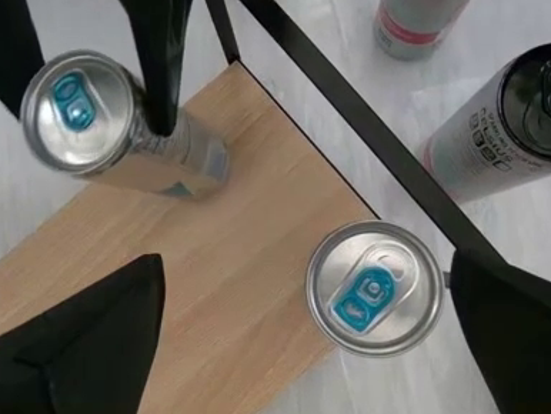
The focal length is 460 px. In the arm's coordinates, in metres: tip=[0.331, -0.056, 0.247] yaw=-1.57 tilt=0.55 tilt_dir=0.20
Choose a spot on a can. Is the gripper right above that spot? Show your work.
Can: pixel (373, 279)
Spot straight below the gripper: (312, 285)
Offset right in the picture ≈ 0.023 m
Offset up in the picture ≈ 0.003 m
Picture right, in the arm's axes = (cos(yaw), sin(yaw)) = (cos(-1.57), sin(-1.57)) = (0.001, -1.000)
Picture up, in the arm's axes = (-sin(yaw), cos(yaw)) = (1.000, 0.001)
Move = offset right * picture right + offset up * picture up = 0.023 * (0.001, -1.000) + 0.003 * (1.000, 0.001) = (0.003, -0.023) m
Goal = tip + move = (0.331, -0.056) + (0.003, -0.023) = (0.334, -0.079) m
Length of the move = sqrt(0.003^2 + (-0.023)^2) = 0.023 m
Lined up (within 0.02 m)? 0.023 >= 0.02, so no
